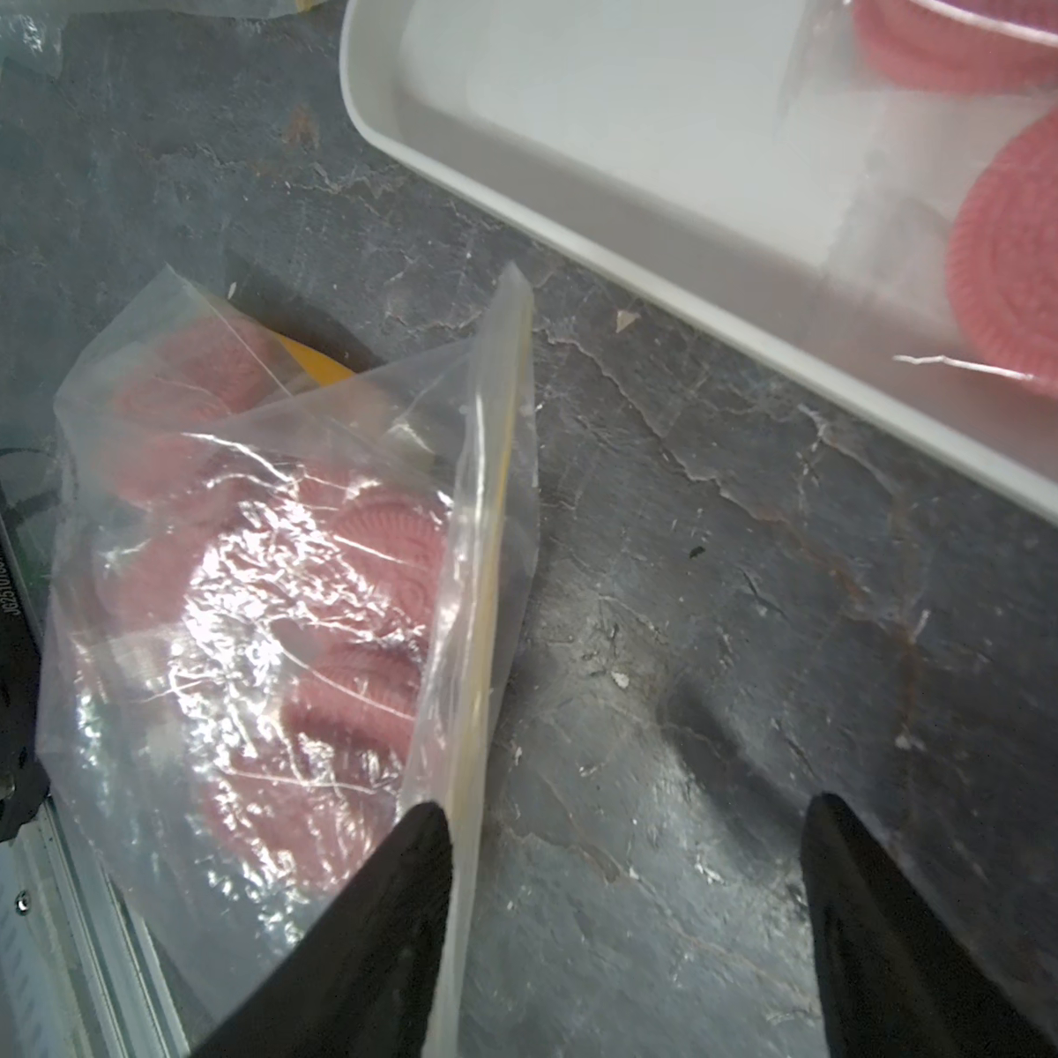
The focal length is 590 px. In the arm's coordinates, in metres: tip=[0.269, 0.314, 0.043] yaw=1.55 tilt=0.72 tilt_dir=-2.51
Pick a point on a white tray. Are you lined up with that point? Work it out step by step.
White tray: at (592, 115)
Where the gripper would land, going straight down: (693, 786)
Offset right in the picture ≈ -0.022 m
Offset up in the picture ≈ 0.141 m
Picture right, in the arm's axes = (cos(yaw), sin(yaw)) = (cos(1.55), sin(1.55)) = (0.021, 1.000)
Picture up, in the arm's axes = (-sin(yaw), cos(yaw)) = (-1.000, 0.021)
Move = offset right × picture right + offset up × picture up = -0.022 × (0.021, 1.000) + 0.141 × (-1.000, 0.021) = (-0.141, -0.019) m
Goal = tip + move = (0.269, 0.314) + (-0.141, -0.019) = (0.128, 0.295) m
Distance to move = √((-0.141)² + (-0.019)²) = 0.142 m
Lined up (within 0.02 m)? 0.142 ≥ 0.02, so no
